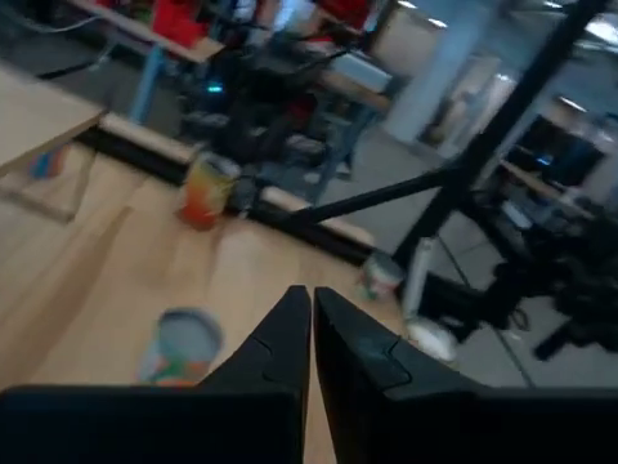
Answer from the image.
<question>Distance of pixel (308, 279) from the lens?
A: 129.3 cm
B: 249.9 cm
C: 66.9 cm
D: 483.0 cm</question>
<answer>C</answer>
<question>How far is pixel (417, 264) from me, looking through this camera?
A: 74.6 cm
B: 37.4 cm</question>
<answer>A</answer>
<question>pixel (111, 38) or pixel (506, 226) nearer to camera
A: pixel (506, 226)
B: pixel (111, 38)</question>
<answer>A</answer>
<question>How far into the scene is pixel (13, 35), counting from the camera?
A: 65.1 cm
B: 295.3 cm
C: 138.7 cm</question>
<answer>B</answer>
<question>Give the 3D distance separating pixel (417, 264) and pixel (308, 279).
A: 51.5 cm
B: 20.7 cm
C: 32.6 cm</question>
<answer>B</answer>
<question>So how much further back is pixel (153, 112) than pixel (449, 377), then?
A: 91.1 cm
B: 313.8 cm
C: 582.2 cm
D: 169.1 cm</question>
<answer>B</answer>
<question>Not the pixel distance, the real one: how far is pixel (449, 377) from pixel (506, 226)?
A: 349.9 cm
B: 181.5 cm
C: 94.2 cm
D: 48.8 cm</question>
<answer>C</answer>
